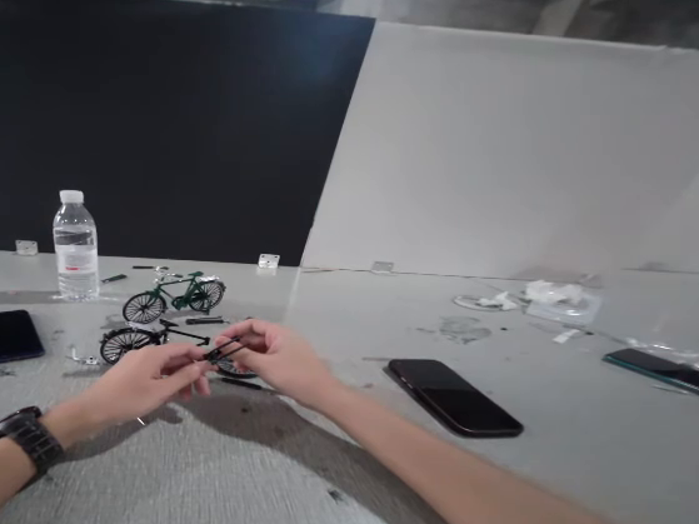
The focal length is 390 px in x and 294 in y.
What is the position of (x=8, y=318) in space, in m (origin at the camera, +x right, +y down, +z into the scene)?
(-0.452, 0.090, 0.408)

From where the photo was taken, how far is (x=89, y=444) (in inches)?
9.90

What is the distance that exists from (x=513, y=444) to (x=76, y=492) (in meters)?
0.421

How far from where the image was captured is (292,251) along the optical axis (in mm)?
969

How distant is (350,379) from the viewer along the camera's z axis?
1.602 feet

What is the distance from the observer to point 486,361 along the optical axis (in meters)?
0.650

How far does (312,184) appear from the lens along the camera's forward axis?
3.024 ft

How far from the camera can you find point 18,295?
499 millimetres

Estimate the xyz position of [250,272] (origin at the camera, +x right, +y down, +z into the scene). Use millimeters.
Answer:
(-218, 25, 894)

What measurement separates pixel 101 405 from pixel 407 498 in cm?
26.3

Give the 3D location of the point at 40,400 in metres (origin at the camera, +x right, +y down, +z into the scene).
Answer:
(-0.290, 0.174, 0.286)

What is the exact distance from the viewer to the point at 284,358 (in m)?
0.360

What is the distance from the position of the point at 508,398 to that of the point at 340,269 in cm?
56.2

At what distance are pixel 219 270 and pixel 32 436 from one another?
699 mm

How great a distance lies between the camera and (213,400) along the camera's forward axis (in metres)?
0.365

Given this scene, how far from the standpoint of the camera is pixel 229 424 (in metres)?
0.338
